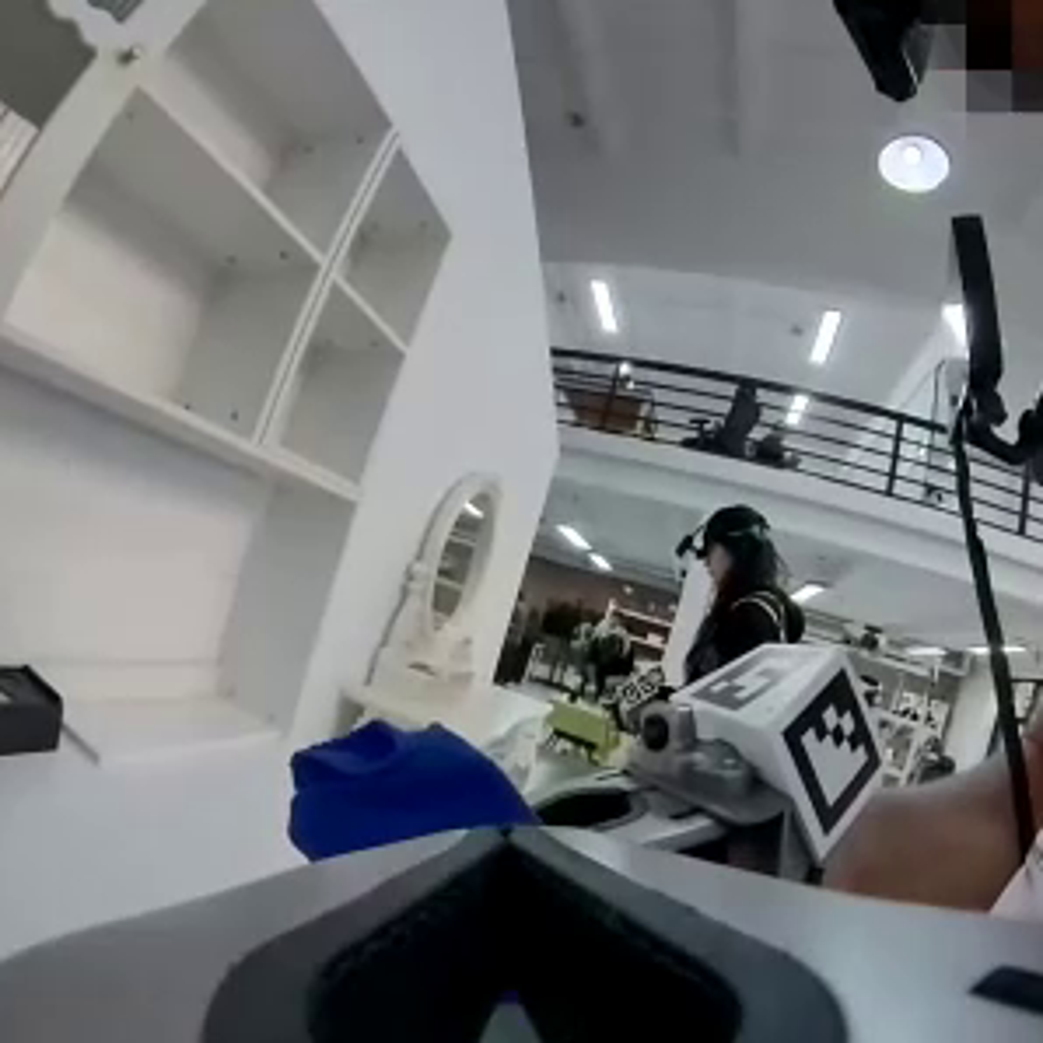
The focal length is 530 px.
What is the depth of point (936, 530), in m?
4.235
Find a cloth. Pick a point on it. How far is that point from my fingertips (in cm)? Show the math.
Where the fingertips would meet: at (550, 812), depth ≈ 11.0 cm
Cloth: at (383, 785), depth ≈ 16.6 cm
Forward = object depth - fingertip depth = 16.6 - 11.0 = 5.6 cm
Right of the fingertips ≈ -5.2 cm
Down from the fingertips ≈ 1.9 cm
Total distance = √(forward² + right² + down²) = √(5.6² + (-5.2)² + 1.9²) = 7.9 cm
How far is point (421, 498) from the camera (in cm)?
175.6
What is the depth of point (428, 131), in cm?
122.0
